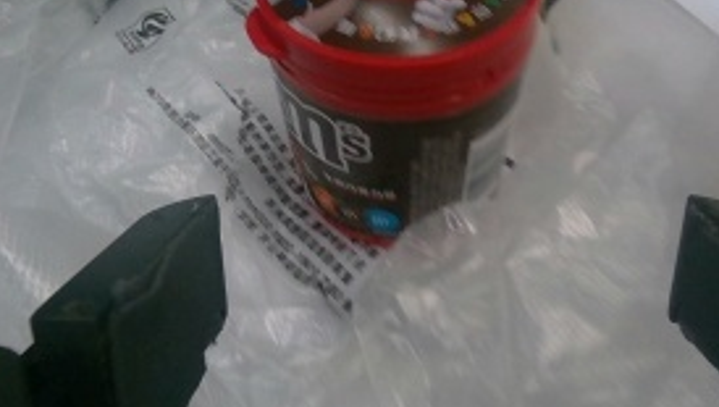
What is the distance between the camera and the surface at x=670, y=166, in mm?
Its depth is about 122 millimeters.

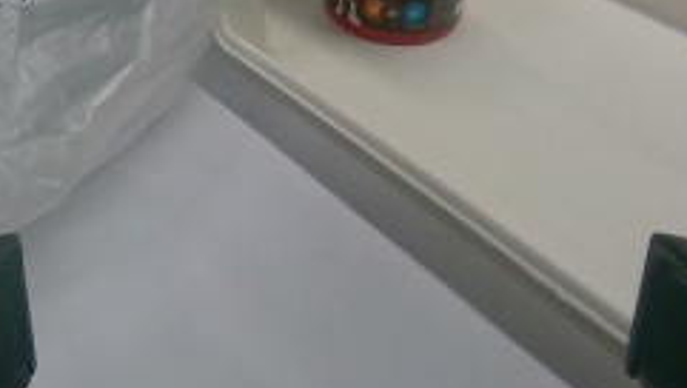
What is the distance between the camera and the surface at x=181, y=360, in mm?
Its depth is about 170 millimeters.

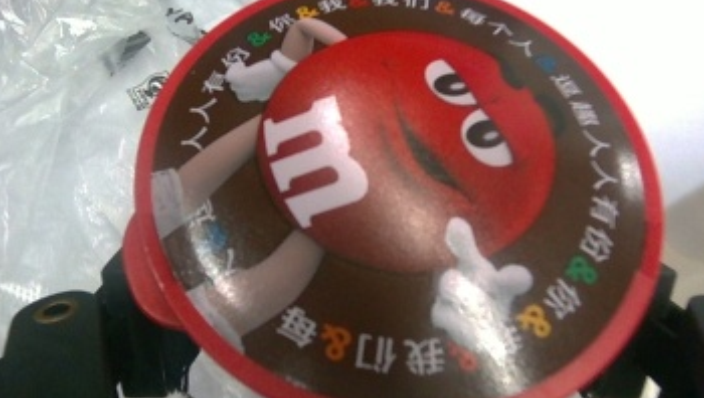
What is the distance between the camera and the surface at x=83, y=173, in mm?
Its depth is about 172 millimeters.

